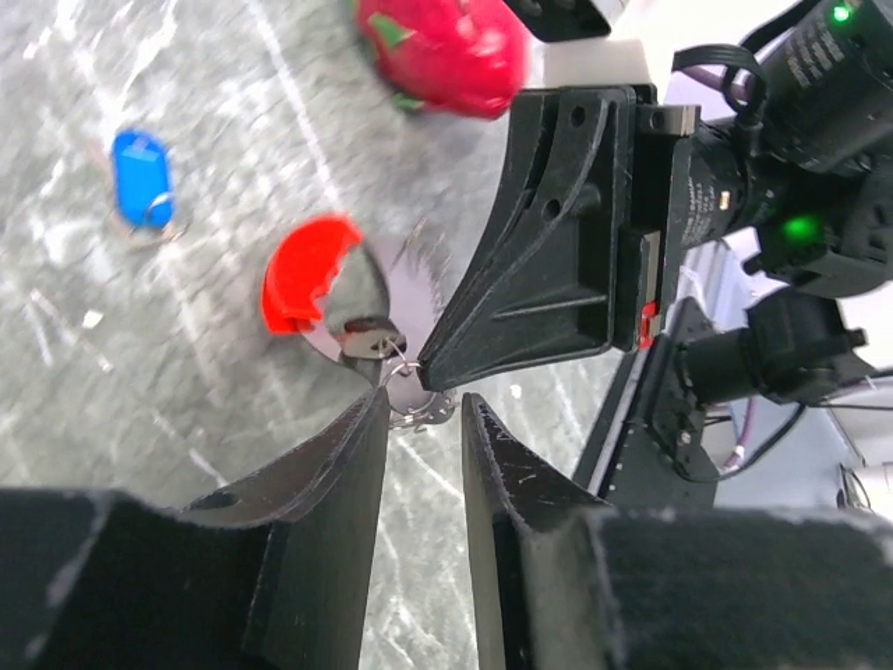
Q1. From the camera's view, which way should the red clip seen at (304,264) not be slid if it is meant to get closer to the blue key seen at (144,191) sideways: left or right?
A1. Right

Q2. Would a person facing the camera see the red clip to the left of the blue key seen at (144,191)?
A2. Yes

